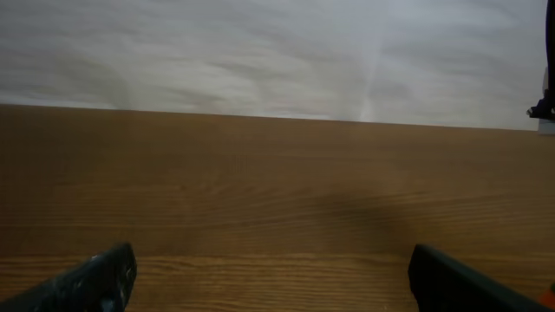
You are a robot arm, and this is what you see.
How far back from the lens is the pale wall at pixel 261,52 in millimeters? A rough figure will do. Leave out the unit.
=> 572
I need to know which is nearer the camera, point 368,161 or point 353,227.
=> point 353,227
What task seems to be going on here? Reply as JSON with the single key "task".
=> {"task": "unclear, as the gripper is open with nothing held between its fingers"}
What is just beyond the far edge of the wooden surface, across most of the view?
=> A pale, slightly wrinkled backdrop is just beyond the far edge of the wooden surface.
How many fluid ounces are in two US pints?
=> There are 32 US fluid ounces in two US pints.
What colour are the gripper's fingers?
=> The gripper's fingers are black.
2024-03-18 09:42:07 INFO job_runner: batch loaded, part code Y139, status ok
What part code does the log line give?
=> The log line gives the part code Y139.
